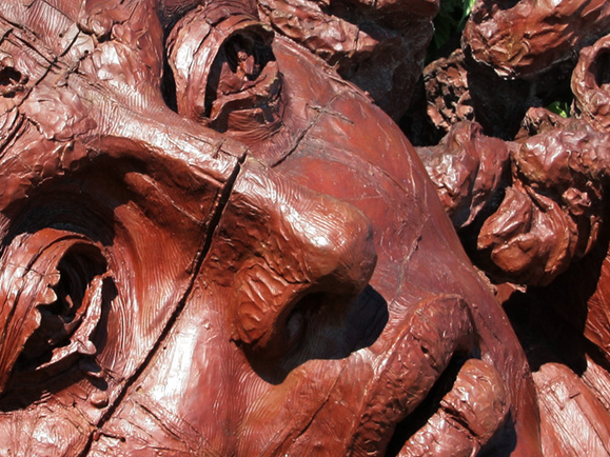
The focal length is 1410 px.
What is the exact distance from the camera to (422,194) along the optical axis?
2.16m

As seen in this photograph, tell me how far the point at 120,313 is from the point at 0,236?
195 mm

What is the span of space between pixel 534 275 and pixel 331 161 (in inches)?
23.2

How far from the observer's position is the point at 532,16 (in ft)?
8.48

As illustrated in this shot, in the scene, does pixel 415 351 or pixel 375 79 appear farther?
pixel 375 79

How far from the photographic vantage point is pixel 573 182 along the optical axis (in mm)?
2474

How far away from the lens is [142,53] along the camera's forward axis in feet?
6.34

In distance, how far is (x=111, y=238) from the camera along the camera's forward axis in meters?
1.90

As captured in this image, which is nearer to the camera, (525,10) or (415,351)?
(415,351)

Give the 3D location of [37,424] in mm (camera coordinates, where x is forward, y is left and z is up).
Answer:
(1781, 342, -252)

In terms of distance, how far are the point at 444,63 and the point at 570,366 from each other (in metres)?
0.64

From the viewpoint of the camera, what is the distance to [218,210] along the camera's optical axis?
1.85 metres

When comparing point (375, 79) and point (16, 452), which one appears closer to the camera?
point (16, 452)

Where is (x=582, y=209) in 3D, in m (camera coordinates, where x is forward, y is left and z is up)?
(2.48, -0.47, 0.03)

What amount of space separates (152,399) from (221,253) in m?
0.22

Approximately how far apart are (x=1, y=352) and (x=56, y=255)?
0.14 meters

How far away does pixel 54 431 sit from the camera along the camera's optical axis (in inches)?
70.0

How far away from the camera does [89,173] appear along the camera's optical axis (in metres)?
1.83

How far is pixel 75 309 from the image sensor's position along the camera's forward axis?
183 cm

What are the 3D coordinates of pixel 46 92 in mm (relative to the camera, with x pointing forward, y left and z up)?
(1826, 338, 179)

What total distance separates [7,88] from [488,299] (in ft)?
2.60
